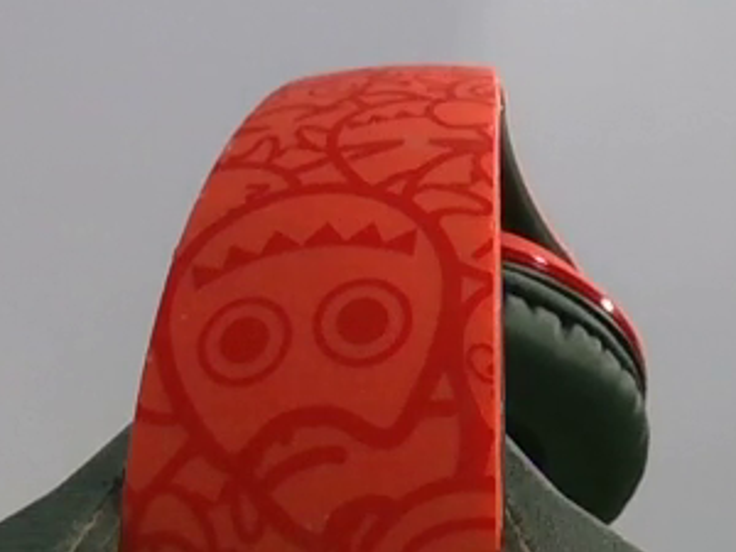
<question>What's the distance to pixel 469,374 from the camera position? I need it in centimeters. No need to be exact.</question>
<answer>Somewhere near 10 cm.</answer>
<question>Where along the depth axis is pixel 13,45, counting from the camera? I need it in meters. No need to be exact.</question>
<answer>Around 0.80 m.</answer>
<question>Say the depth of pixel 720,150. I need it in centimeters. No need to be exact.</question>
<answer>That's 78 cm.</answer>
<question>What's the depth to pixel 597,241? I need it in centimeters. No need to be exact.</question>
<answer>The depth is 79 cm.</answer>
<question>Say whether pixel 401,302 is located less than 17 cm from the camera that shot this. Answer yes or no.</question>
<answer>yes</answer>
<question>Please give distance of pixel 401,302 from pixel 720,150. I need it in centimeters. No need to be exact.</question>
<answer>About 72 cm.</answer>
